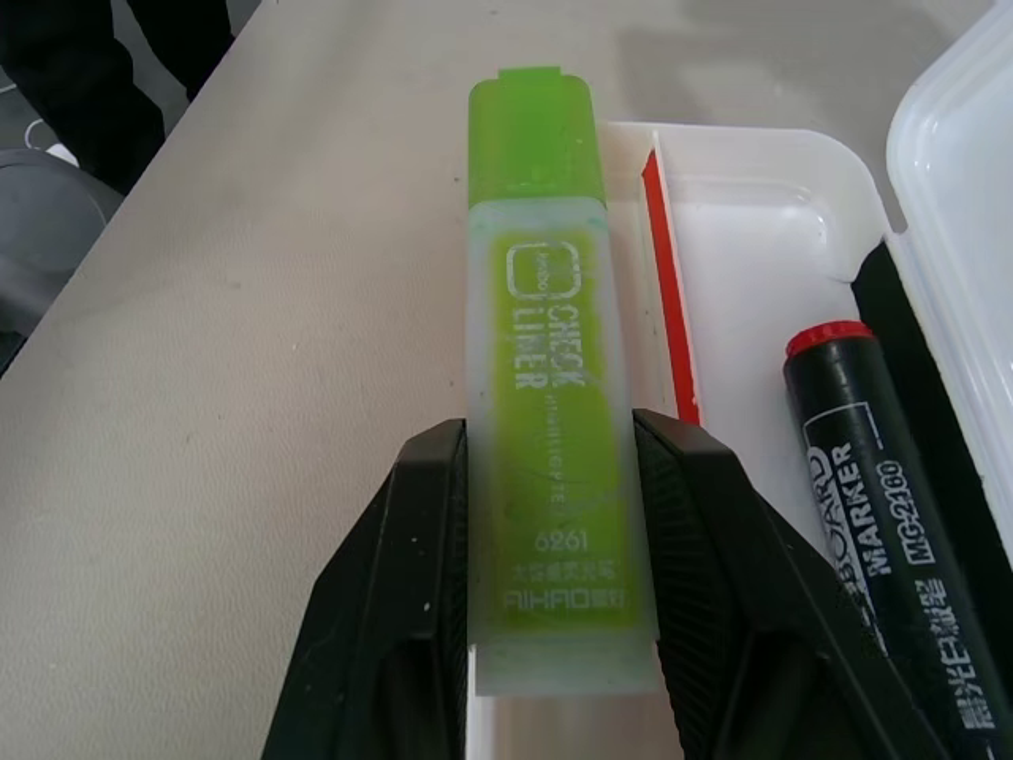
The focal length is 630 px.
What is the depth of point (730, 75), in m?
0.18
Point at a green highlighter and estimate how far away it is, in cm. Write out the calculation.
Pixel: (551, 396)
Opposite edges: (469, 381), (626, 379)
Size in the image = sqrt((626 - 469)**2 + (381 - 379)**2) = 157 px
Actual size ~ 2.3 cm
Distance from the camera = focal length * actual size / size in the image = 630 * 2.3 / 157 = 9.2 cm
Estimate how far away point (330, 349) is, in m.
0.14
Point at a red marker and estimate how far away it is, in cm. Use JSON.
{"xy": [872, 477], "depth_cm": 10.7}
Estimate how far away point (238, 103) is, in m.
0.17
